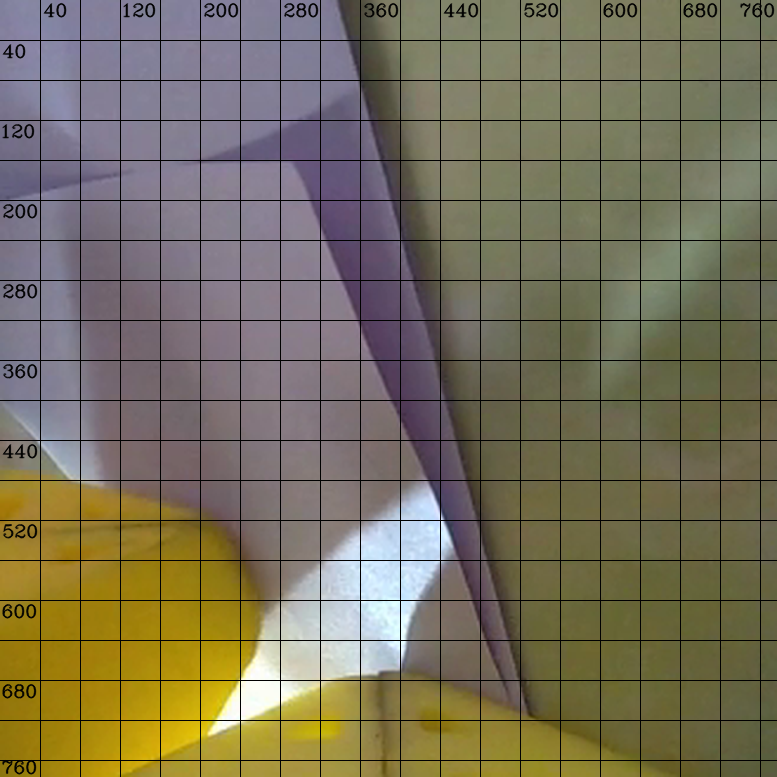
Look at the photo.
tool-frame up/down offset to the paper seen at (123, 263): up 4.1 cm
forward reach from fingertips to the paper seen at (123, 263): 2.1 cm
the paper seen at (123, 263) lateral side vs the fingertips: left
